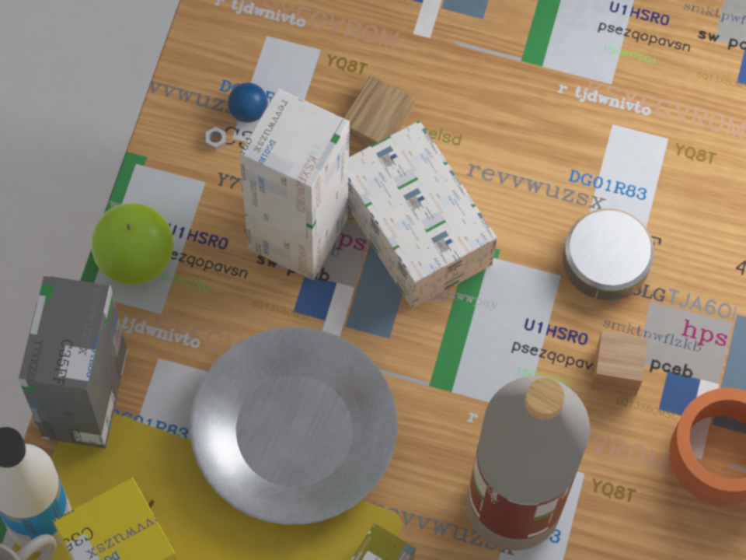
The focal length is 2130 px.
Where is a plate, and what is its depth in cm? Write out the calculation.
Pixel: (294, 425)
Edge pixels: (190, 425), (396, 425)
Apparent size = 396 - 190 = 206 px
Physical size ~ 19.0 cm
Depth = focal length * physical size / apparent size = 2130 * 19.0 / 206 = 196.5 cm
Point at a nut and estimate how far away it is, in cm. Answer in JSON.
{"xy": [217, 145], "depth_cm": 209.3}
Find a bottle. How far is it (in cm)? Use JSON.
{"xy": [29, 490], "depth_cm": 180.3}
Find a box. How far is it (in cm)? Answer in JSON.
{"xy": [295, 183], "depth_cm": 186.0}
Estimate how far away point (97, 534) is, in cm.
175.7
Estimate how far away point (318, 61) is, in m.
2.141
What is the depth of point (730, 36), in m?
2.160
